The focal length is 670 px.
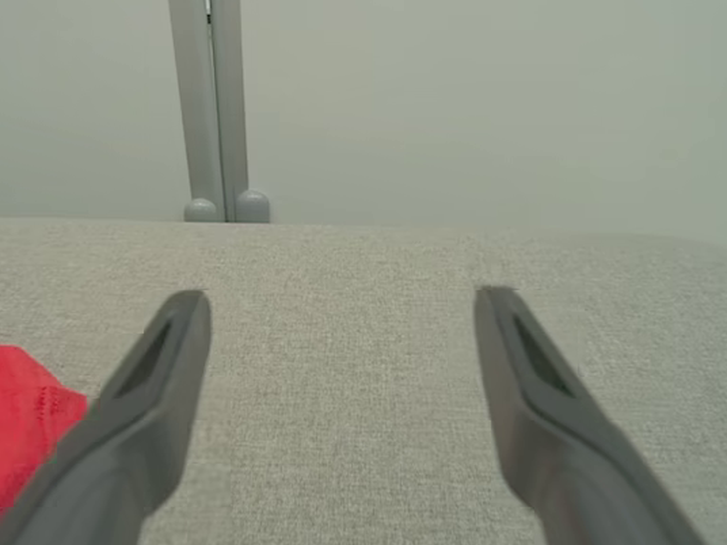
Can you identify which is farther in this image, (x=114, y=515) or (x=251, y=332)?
(x=251, y=332)

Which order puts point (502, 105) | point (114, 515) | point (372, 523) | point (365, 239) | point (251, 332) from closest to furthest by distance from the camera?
point (114, 515) < point (372, 523) < point (251, 332) < point (365, 239) < point (502, 105)

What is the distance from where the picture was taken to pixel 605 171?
77.0 cm

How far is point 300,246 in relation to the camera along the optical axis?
40.9 centimetres

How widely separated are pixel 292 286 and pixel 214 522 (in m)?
0.16

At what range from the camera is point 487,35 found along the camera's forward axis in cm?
68.1

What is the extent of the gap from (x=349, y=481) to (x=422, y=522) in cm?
3.0

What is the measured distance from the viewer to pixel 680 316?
1.200 feet

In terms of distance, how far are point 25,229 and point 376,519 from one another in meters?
0.31

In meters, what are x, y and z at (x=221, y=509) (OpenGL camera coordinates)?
(-0.050, -0.084, -0.234)

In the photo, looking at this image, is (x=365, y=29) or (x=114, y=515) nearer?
(x=114, y=515)

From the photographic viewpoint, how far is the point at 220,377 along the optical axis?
0.29 metres

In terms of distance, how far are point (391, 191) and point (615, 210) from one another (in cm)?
26.4

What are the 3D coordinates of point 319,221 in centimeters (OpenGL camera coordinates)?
(-5.3, 6.0, -78.2)

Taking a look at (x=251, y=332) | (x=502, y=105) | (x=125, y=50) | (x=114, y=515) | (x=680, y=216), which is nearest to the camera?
(x=114, y=515)

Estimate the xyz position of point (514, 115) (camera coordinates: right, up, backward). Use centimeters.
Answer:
(16.2, 16.9, -72.8)

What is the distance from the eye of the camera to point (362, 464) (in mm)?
256

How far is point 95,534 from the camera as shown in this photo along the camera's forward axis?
65mm

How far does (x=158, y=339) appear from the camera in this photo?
91 millimetres

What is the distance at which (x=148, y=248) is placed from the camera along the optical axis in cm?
40.1

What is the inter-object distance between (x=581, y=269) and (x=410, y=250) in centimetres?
10.1

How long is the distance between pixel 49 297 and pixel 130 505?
0.30 m

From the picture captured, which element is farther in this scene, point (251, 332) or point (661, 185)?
point (661, 185)
